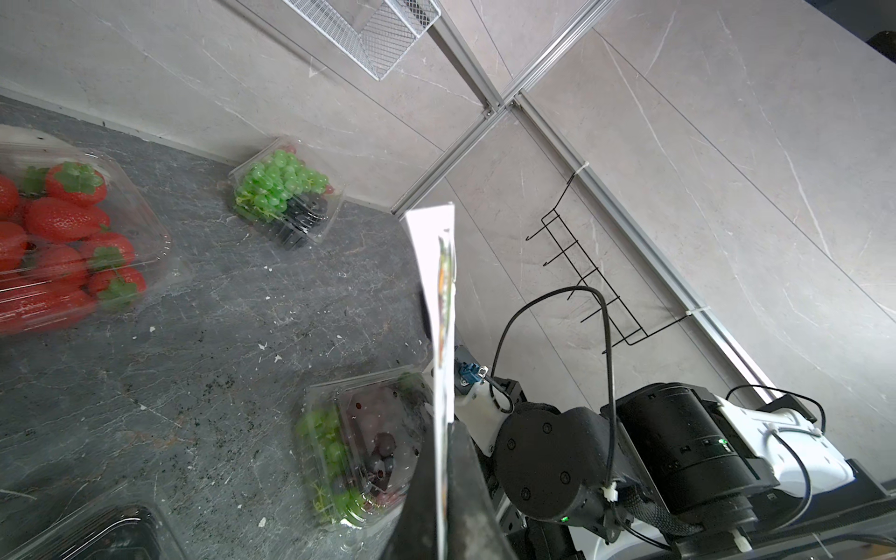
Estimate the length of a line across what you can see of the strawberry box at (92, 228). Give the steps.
Real size ≈ 15.3 cm
Edge pixels: (92, 151), (92, 314)
Size in pixels = 314 - 151 = 163 px
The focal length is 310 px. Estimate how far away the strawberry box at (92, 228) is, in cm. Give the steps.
Distance from the camera = focal length × real size / size in pixels = 310 × 15.3 / 163 = 29.1 cm
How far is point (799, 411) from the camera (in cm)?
31.3
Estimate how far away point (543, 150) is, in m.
0.824
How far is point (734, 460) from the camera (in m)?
0.203
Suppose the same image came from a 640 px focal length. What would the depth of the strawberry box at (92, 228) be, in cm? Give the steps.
Distance from the camera = focal length × real size / size in pixels = 640 × 15.3 / 163 = 60.1 cm
